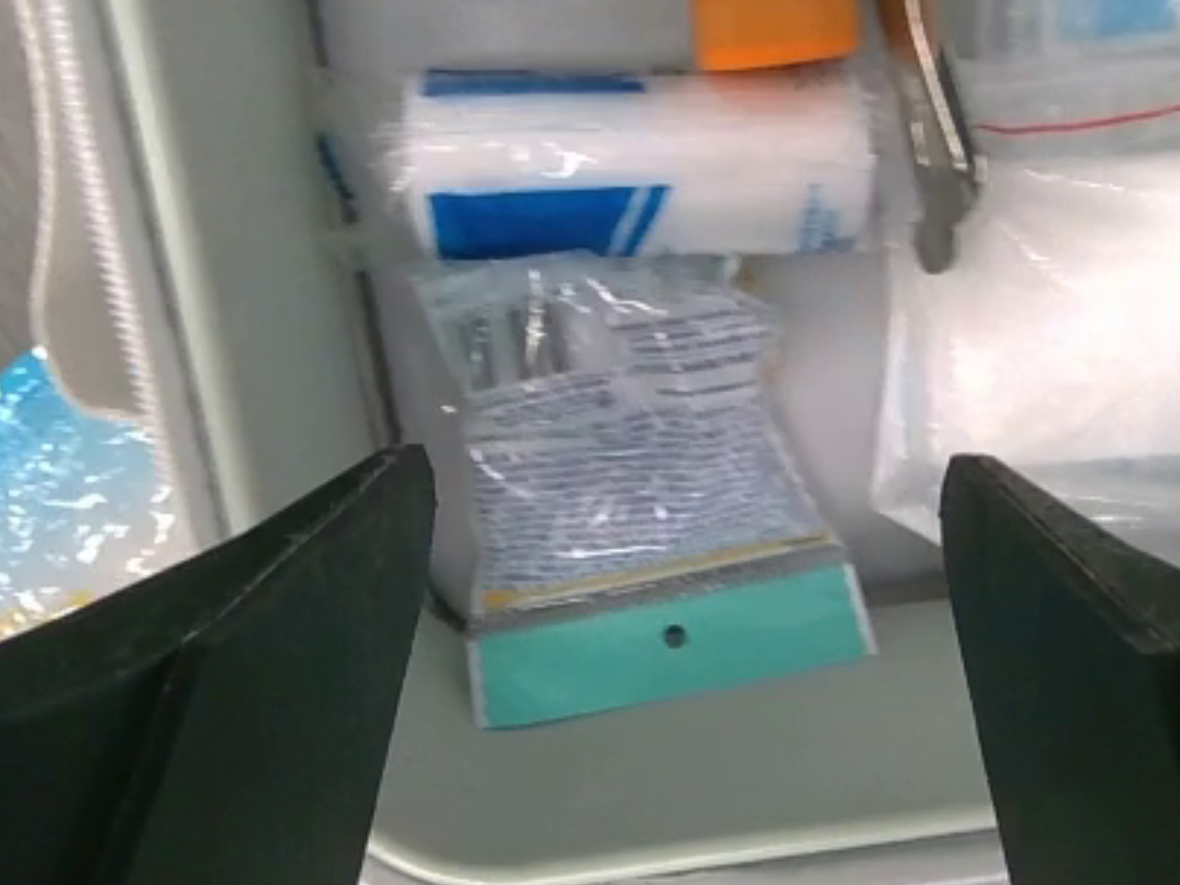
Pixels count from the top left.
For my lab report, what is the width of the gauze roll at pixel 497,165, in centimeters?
In reality, the gauze roll at pixel 497,165 is 3.1 centimeters wide.
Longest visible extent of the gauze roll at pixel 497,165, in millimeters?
The length of the gauze roll at pixel 497,165 is about 84 millimeters.
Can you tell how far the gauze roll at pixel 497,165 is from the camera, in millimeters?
The gauze roll at pixel 497,165 appears at a camera distance of 194 millimeters.
